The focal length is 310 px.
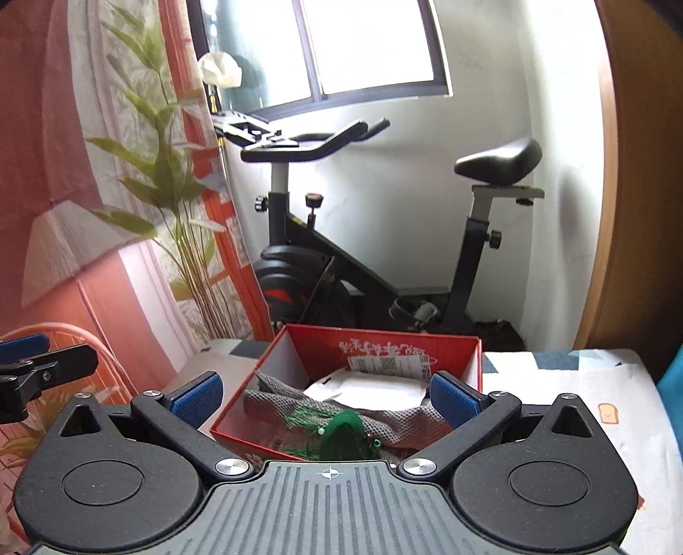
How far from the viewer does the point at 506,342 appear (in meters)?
1.098

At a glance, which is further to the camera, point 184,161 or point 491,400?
point 184,161

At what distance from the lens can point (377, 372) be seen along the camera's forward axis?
0.500 meters

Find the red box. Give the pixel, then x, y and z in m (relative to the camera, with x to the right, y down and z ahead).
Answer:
[384, 346], at (0.088, 0.072, 0.472)

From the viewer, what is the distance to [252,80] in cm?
116.1

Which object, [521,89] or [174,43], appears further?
[521,89]

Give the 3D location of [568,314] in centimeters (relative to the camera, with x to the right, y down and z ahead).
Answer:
(62.3, 4.2, 64.4)

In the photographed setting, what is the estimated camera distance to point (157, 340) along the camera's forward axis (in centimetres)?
62.3

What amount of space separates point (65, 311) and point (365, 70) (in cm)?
124.9

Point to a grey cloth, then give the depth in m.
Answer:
(401, 420), 0.352 m

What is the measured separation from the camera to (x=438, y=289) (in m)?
0.989

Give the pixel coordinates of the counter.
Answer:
[598,384]

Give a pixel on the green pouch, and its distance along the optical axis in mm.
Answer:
(343, 439), 330 mm

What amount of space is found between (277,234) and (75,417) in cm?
97.2

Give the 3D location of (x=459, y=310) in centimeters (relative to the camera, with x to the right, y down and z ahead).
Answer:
(41.4, 3.6, 92.7)

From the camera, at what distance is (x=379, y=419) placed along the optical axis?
0.380 metres

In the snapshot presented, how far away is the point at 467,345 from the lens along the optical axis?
1.367ft

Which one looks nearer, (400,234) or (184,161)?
(184,161)

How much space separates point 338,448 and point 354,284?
2.355 feet

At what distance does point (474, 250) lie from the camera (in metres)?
0.819

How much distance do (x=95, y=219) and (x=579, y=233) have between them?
3.321ft
